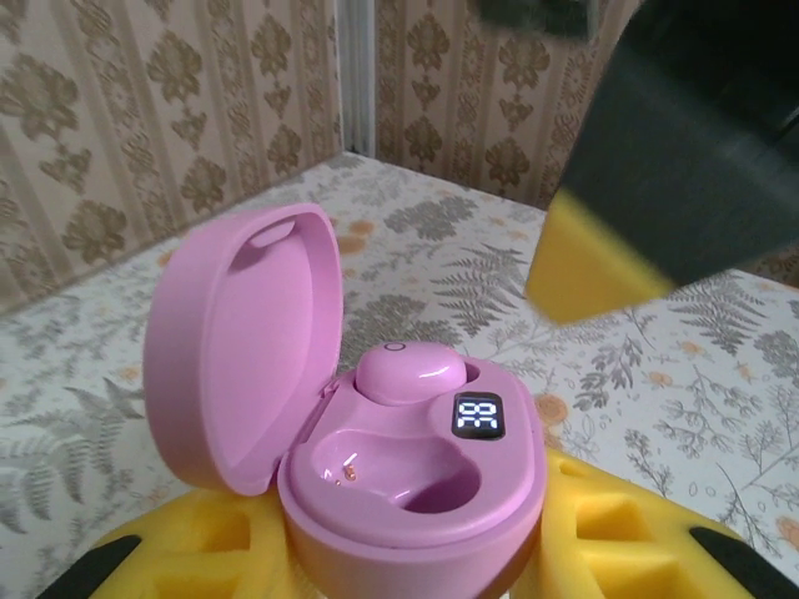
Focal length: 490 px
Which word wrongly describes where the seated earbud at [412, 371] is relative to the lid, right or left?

left

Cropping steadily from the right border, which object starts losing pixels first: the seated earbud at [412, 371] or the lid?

the seated earbud

